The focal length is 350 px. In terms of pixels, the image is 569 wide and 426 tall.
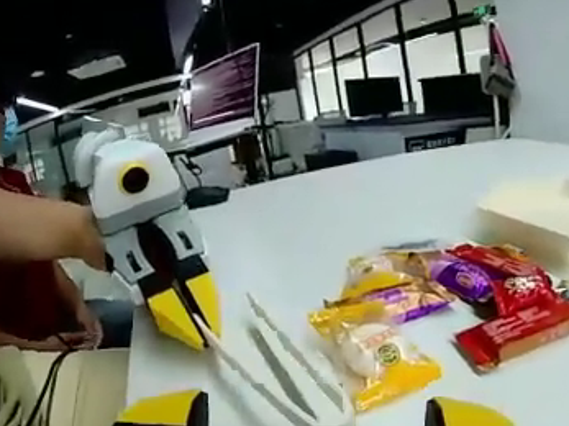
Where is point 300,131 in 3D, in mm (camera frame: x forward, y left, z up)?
(4731, -219, 1133)

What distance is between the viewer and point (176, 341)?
23.6 centimetres

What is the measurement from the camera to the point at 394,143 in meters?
2.278

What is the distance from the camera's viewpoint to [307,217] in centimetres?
47.2

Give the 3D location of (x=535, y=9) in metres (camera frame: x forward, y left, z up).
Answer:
(1.756, -1.830, 1.621)

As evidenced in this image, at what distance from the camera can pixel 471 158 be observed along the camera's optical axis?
28.85 inches

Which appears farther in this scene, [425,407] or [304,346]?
[304,346]

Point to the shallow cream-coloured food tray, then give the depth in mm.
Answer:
(566,222), 291 mm

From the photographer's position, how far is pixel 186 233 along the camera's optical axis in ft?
0.876

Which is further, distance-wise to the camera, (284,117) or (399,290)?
(284,117)

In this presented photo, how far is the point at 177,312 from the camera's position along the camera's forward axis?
20.9 centimetres

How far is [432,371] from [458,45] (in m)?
4.156

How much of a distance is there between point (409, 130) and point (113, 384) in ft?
7.469

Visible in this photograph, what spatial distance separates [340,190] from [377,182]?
0.075m

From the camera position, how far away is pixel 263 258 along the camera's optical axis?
0.364 m

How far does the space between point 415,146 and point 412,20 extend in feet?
8.636

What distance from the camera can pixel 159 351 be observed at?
0.741ft

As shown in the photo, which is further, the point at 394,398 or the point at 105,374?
the point at 105,374
